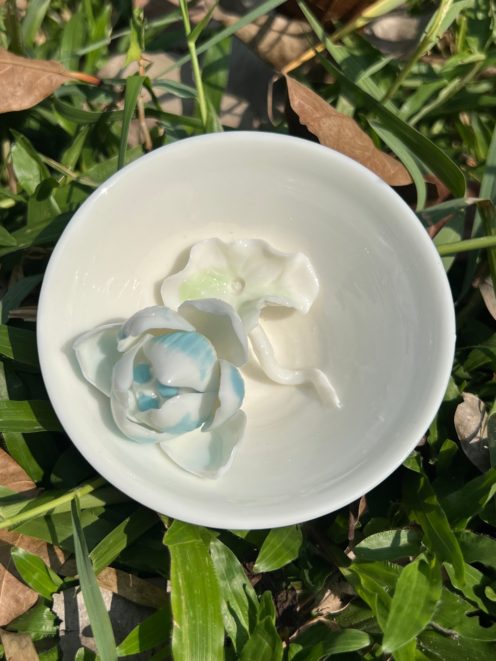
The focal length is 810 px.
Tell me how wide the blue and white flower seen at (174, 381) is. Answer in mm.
approximately 35 mm
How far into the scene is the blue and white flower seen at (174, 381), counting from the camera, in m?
approximately 0.161 m
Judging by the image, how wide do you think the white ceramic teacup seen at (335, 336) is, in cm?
approximately 8.5 cm
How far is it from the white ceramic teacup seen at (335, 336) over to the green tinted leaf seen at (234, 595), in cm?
approximately 6.2 cm
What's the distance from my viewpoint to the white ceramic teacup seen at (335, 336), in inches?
approximately 7.2 in
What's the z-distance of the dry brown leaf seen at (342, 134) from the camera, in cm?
approximately 19.0 cm
